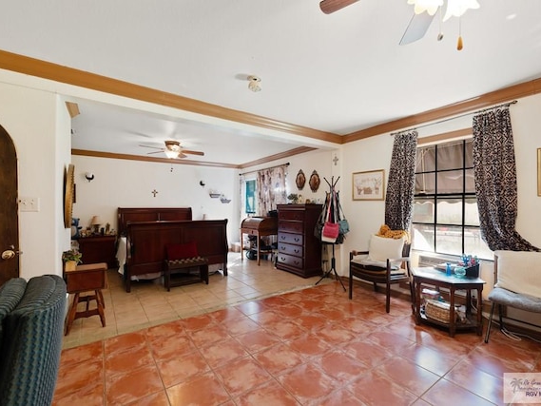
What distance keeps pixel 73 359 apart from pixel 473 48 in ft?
13.5

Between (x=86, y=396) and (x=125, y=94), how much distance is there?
2.55 metres

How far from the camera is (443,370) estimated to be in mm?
2063

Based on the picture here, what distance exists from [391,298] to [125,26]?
4128 millimetres

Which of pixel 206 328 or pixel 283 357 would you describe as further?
pixel 206 328

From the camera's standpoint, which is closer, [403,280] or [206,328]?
[206,328]

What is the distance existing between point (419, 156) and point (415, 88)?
123 cm

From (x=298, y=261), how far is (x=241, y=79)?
3243 millimetres

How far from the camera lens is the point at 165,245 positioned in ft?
13.9

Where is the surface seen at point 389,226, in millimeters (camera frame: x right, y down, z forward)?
(1743, 348, 3840)

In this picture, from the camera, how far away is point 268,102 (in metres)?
3.12

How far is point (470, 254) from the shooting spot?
3138 millimetres

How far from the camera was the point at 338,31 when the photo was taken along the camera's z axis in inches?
73.5

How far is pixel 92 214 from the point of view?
5772 millimetres

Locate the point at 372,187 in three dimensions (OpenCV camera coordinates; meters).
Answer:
(1.61, -0.24, 4.15)

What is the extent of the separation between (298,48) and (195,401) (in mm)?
2664

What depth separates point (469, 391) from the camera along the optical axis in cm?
184

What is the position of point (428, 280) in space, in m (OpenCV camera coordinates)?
(1.67, 0.82, 2.78)

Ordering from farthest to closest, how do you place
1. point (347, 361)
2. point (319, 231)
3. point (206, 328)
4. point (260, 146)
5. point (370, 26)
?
1. point (260, 146)
2. point (319, 231)
3. point (206, 328)
4. point (347, 361)
5. point (370, 26)

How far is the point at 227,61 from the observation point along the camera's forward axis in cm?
225

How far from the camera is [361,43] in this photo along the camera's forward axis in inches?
78.5

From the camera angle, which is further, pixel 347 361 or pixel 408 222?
pixel 408 222

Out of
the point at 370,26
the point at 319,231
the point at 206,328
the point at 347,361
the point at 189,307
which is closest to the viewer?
the point at 370,26
